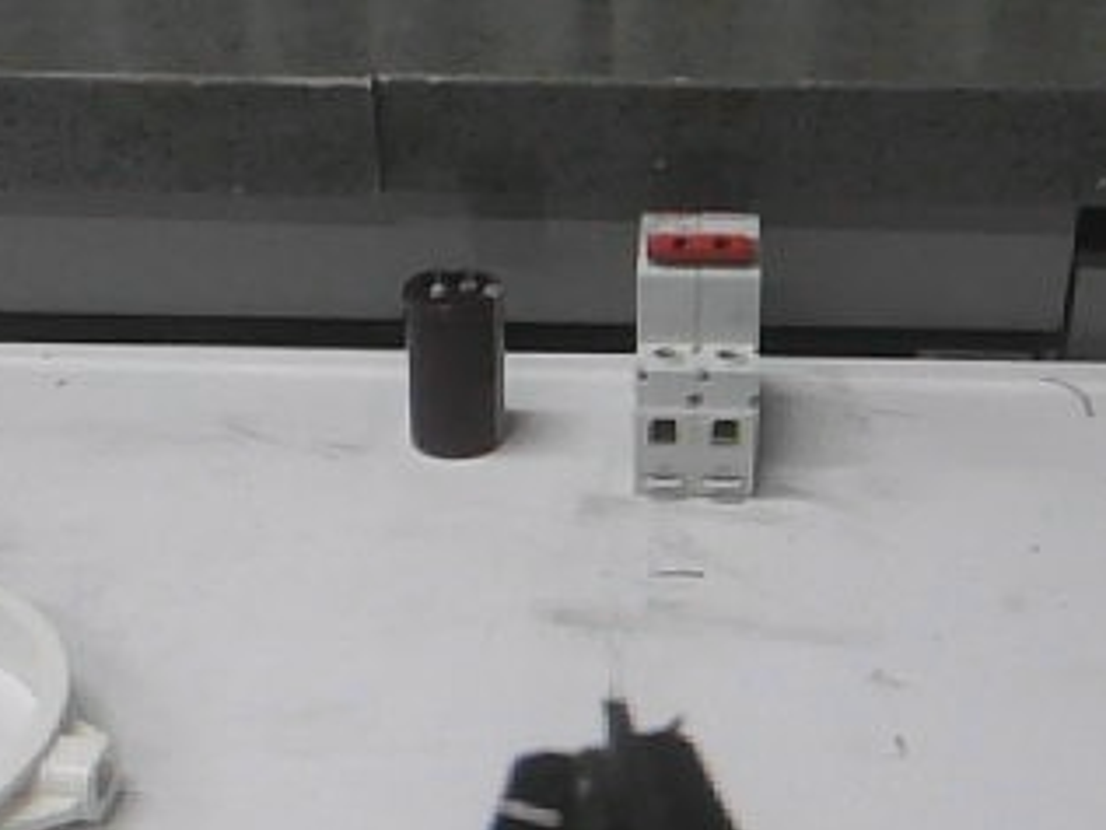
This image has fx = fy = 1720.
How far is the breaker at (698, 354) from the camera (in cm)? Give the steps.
Real span ≈ 3.4 cm
Endpoints: (640, 353), (759, 356)
Span in the image = √((759 - 640)² + (356 - 353)²) = 119 px
Depth = focal length × real span / span in the image = 1720 × 3.4 / 119 = 49.1 cm
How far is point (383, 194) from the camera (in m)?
0.58
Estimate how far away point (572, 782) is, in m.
0.11
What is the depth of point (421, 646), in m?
0.44
